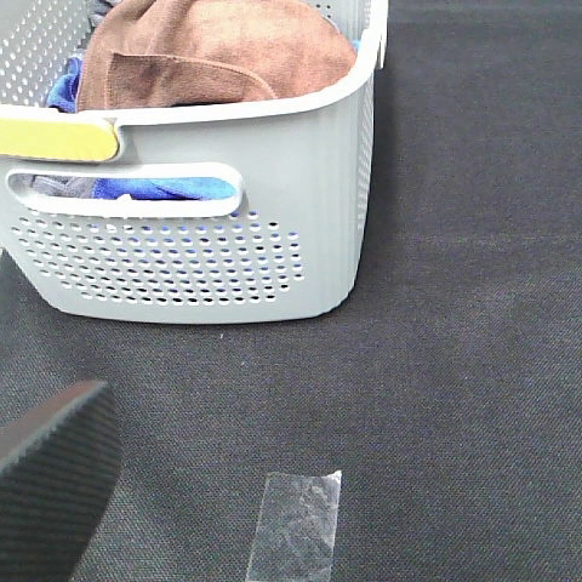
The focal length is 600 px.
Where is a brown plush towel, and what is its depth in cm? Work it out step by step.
Location: (211, 47)
Edges: (86, 55), (351, 47)
Span in the image = sqrt((351 - 86)^2 + (55 - 47)^2) = 265 px
True span: about 20.3 cm
Distance from the camera = focal length * true span / span in the image = 600 * 20.3 / 265 = 46.0 cm
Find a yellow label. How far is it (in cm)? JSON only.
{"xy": [41, 131], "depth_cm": 26.4}
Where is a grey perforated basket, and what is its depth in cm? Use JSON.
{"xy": [189, 249], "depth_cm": 34.6}
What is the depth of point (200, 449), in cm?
36.4
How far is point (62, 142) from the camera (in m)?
0.268
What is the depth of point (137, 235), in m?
0.337
